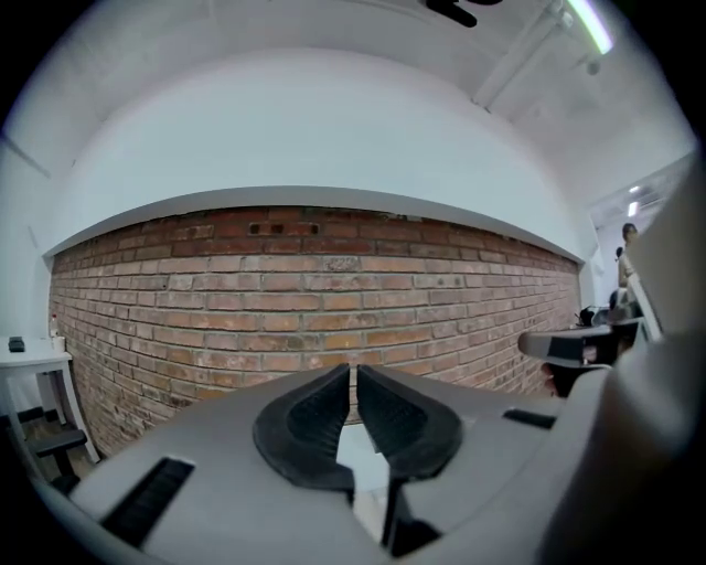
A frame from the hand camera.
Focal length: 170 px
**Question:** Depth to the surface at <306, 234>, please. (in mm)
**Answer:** 508 millimetres.

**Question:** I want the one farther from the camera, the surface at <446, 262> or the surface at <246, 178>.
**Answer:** The surface at <446, 262>.

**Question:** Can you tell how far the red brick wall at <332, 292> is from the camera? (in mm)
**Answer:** 496 millimetres.

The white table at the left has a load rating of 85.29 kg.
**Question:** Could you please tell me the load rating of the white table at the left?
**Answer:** The white table at the left has a load rating of 85.29 kg.

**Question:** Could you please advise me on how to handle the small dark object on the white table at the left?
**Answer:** Grip it gently by its sides.

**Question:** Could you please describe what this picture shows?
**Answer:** A wide-angle view from a gripper with dark fingers shows a brick wall below a white upper wall, with a white table at the left and a person partly visible at the far right.

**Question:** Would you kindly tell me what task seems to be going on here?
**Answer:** No clear task is visible, as the gripper appears to be holding nothing.

